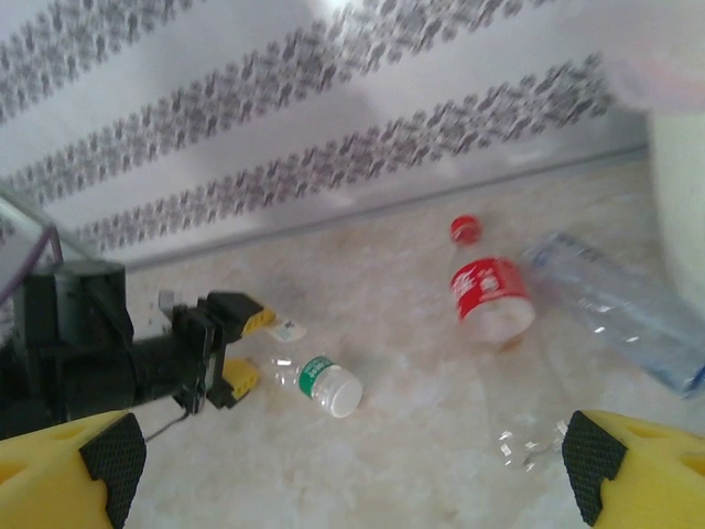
### which of the red-labelled bottle at (x=490, y=291) and the small white scrap at (x=284, y=328) does the camera see from farther away
A. the small white scrap B. the red-labelled bottle
A. the small white scrap

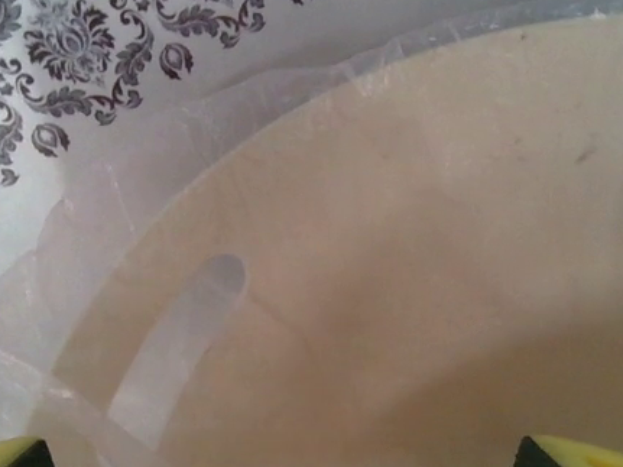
### which of the lined bin at (x=470, y=229) and the spot at (x=234, y=207) does the camera see from farther away
A. the spot at (x=234, y=207) B. the lined bin at (x=470, y=229)
B. the lined bin at (x=470, y=229)

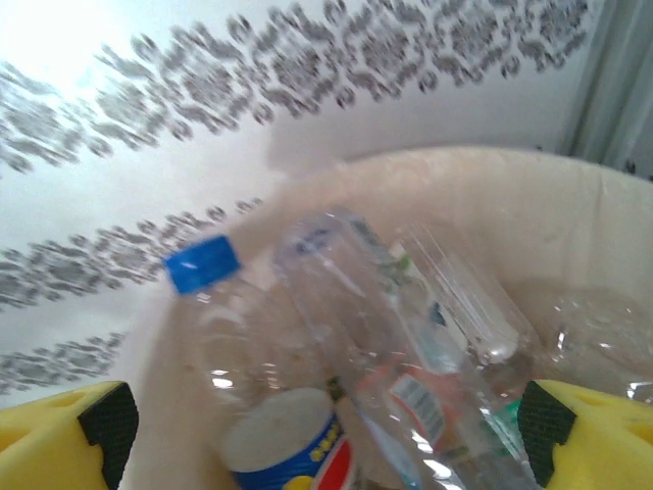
### which of the blue cap at (x=202, y=265) and the spot at (x=385, y=172) does the camera see from farther away
A. the spot at (x=385, y=172) B. the blue cap at (x=202, y=265)
A. the spot at (x=385, y=172)

